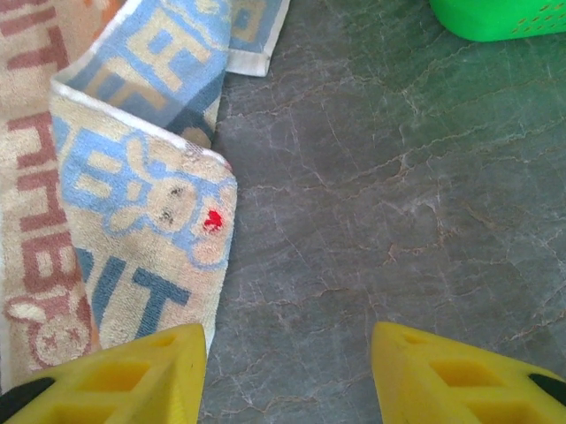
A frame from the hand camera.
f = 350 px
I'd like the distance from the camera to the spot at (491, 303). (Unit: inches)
Around 7.9 inches.
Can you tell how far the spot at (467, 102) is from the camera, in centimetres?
Around 22.0 centimetres.
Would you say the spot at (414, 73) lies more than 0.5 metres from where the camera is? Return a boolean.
False
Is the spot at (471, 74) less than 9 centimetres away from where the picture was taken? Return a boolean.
False
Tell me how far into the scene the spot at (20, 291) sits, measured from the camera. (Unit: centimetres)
Around 21.1 centimetres.
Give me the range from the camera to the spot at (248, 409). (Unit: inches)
Around 7.7 inches.
